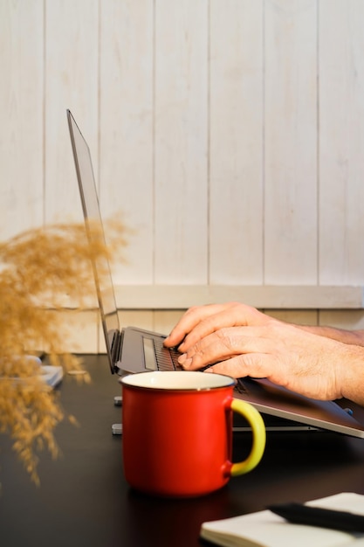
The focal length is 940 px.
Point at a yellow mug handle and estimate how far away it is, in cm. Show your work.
Location: (257, 437)
Edge pixels: (248, 403), (250, 470)
Span in pixels = √((250 − 248)² + (470 − 403)²) = 67 px
Actual span ≈ 4.6 cm
Depth = focal length × actual span ÷ span in pixels = 940 × 4.6 ÷ 67 = 64.5 cm
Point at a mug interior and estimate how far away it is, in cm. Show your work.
Location: (178, 380)
Edge pixels: (120, 379), (233, 381)
Span in pixels = √((233 − 120)² + (381 − 379)²) = 113 px
Actual span ≈ 8.4 cm
Depth = focal length × actual span ÷ span in pixels = 940 × 8.4 ÷ 113 = 69.9 cm
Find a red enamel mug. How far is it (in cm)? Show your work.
Location: (183, 432)
Edge pixels: (122, 418), (264, 449)
Span in pixels = √((264 − 122)² + (449 − 418)²) = 145 px
Actual span ≈ 9.7 cm
Depth = focal length × actual span ÷ span in pixels = 940 × 9.7 ÷ 145 = 62.9 cm
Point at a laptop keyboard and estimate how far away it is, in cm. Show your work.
Location: (166, 356)
Edge pixels: (154, 338), (175, 370)
Span in pixels = √((175 − 154)² + (370 − 338)²) = 38 px
Actual span ≈ 4.1 cm
Depth = focal length × actual span ÷ span in pixels = 940 × 4.1 ÷ 38 = 101.4 cm
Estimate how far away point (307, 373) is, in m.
0.812
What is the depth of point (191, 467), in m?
0.624
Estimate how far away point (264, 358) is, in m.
0.799
